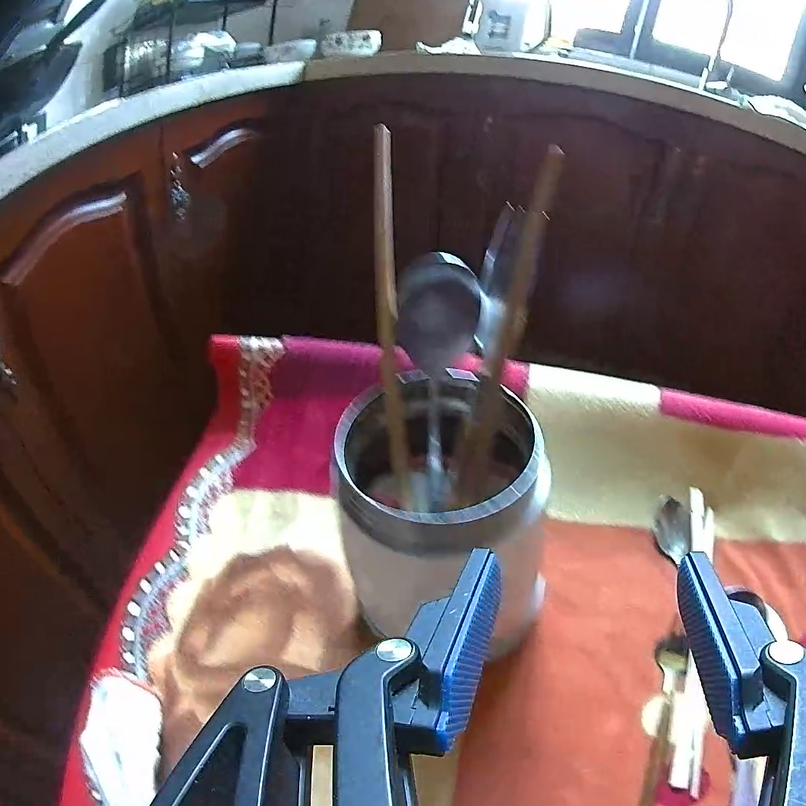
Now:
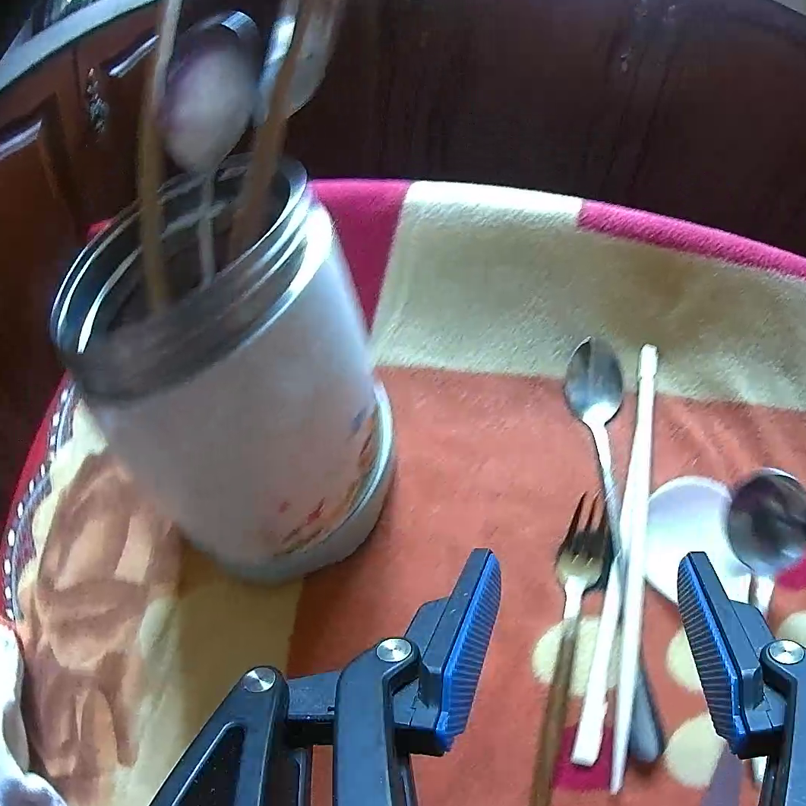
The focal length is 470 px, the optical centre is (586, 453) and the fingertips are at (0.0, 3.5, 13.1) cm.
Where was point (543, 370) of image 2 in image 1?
[639, 522]
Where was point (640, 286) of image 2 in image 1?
[703, 457]
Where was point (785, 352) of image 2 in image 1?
[803, 500]
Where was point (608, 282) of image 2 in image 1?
[680, 455]
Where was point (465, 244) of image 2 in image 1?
[577, 425]
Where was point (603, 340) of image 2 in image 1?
[679, 500]
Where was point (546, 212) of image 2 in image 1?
[634, 401]
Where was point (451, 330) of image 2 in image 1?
[570, 491]
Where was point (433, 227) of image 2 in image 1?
[552, 409]
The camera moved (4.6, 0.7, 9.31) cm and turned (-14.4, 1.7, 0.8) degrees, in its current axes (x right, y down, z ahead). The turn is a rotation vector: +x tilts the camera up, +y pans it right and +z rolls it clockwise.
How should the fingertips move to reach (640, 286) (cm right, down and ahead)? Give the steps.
In image 1: (703, 457)
Lens distortion: small
Corrected for the turn = (703, 457) rotated by (14.4, -1.7, -0.8) degrees = (691, 335)
Parallax in x = 691 − 640 = 51 px
Pixels from centre = 691 − 586 = 105 px
Depth = (focal length × move right − pixels from centre × move ahead) ÷ parallax = (470 × 4.6 − 105 × 9.31) ÷ 51 = (2162 − 977.55) ÷ 51 = 1184.45 ÷ 51 = 23.2 cm
Right of the camera ≈ 2.8 cm
Down from the camera ≈ -8.7 cm
From the fingertips = (right, down, depth) − fingertips = (2.8, -8.7, 23.2) − (0.0, 3.5, 13.1) = (2.8, -12.2, 10.1) cm
Is that point where the fingertips would close? no
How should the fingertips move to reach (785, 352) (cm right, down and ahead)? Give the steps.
In image 1: (803, 500)
Lens distortion: too large to triangulate
Estimated depth ≈ 25.4 cm
Right of the camera ≈ 11.6 cm
Down from the camera ≈ -6.0 cm
From the fingertips = (right, down, depth) − fingertips = (11.6, -6.0, 25.4) − (0.0, 3.5, 13.1) = (11.6, -9.5, 12.3) cm
Is that point where the fingertips would close? no
